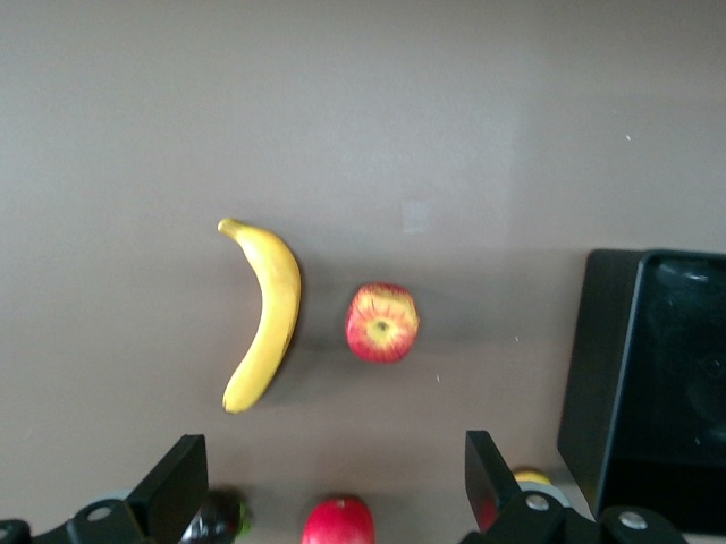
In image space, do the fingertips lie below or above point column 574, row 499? Above.
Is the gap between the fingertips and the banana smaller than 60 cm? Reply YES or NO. YES.
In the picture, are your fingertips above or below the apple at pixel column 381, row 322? Below.
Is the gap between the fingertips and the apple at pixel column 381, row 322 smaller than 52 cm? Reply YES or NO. YES.
